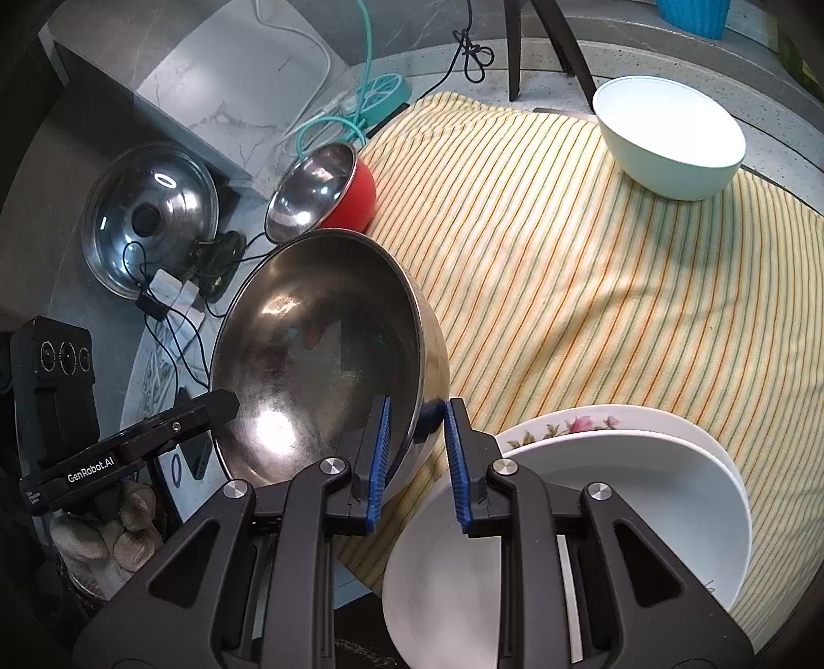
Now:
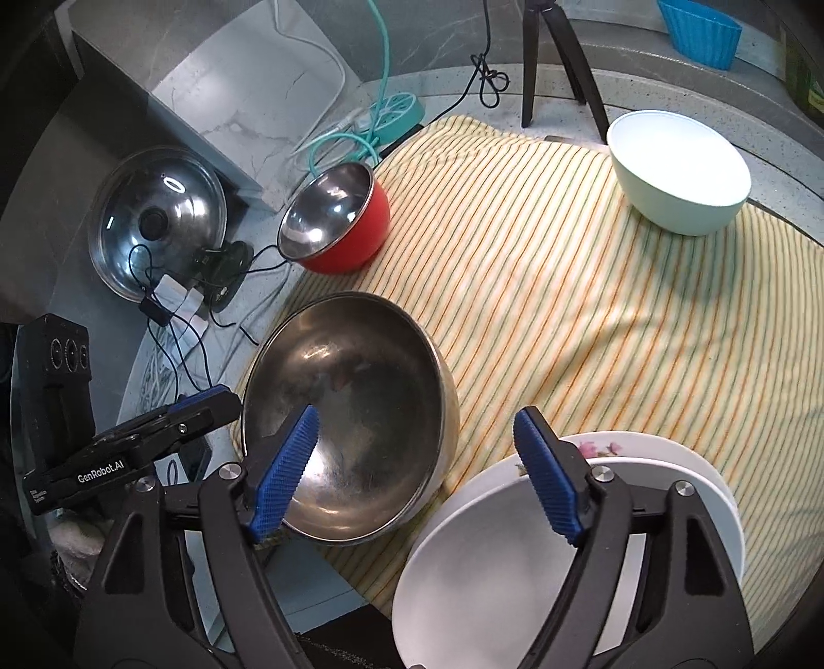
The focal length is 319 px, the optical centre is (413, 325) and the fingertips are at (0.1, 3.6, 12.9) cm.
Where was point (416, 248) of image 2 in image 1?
[403, 224]
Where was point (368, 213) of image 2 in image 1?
[352, 191]
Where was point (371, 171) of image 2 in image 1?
[355, 151]
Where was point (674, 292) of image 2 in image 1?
[671, 258]
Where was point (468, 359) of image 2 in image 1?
[459, 332]
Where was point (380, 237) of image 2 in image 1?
[367, 215]
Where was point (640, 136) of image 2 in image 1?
[629, 100]
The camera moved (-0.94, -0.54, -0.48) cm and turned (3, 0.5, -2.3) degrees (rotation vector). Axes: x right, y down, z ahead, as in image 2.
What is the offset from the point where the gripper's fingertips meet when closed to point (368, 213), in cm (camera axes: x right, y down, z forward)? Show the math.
Same point in image 1: (352, 191)
Lens distortion: too large to triangulate
Depth by eye ~ 23.3 cm
Right of the camera ~ -3.5 cm
Down from the camera ~ -8.6 cm
Offset = (right, down, depth) - fingertips = (-3.5, -8.6, 23.3) - (0.1, 3.6, 12.9) = (-3.6, -12.2, 10.4) cm
Between the fingers? no
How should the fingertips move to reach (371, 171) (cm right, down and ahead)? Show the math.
Same point in image 1: (355, 151)
Lens distortion: too large to triangulate
Depth by eye ~ 24.4 cm
Right of the camera ~ -3.5 cm
Down from the camera ~ -12.9 cm
Offset = (right, down, depth) - fingertips = (-3.5, -12.9, 24.4) - (0.1, 3.6, 12.9) = (-3.6, -16.5, 11.5) cm
Between the fingers? no
